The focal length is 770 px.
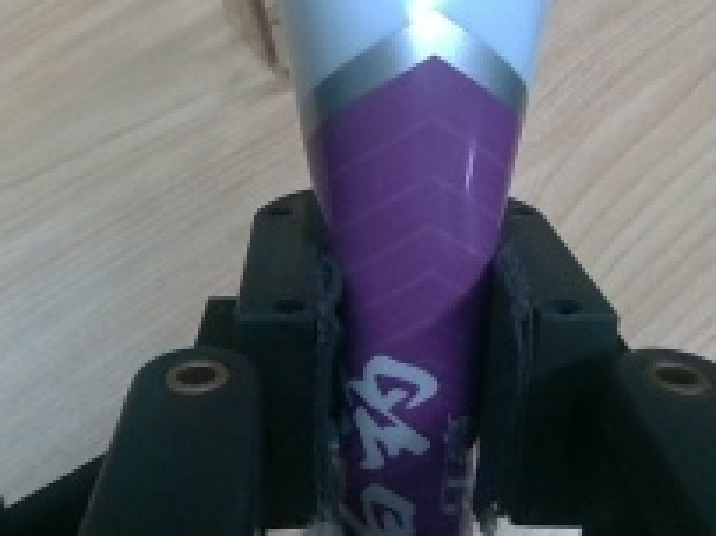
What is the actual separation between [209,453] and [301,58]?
43 millimetres

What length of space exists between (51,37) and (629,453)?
23.2cm

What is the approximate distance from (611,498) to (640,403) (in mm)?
13

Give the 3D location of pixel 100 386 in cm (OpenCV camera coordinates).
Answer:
(-7.0, 3.2, 20.5)

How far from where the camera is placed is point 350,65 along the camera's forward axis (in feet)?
0.261

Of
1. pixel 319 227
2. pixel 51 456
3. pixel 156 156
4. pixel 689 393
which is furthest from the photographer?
pixel 156 156

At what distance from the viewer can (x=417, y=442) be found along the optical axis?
0.090 meters

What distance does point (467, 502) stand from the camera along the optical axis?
0.311 feet

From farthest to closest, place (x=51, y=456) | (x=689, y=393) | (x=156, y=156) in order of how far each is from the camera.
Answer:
(x=156, y=156), (x=51, y=456), (x=689, y=393)

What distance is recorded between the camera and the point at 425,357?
0.288ft

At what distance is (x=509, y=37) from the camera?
0.080 meters

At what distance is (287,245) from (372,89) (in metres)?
0.022

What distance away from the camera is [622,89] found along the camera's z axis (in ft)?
0.843

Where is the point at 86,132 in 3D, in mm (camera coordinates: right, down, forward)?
(-84, -42, 231)

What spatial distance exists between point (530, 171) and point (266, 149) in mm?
83

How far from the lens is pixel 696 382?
0.075m

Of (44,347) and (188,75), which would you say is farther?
(188,75)

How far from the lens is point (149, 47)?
0.244 meters

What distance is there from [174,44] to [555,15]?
13.1cm

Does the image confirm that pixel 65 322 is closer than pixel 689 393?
No

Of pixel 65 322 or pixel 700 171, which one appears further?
pixel 700 171

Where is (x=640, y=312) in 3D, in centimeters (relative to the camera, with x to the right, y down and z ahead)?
(8.2, 1.3, 22.7)

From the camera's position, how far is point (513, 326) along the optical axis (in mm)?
81
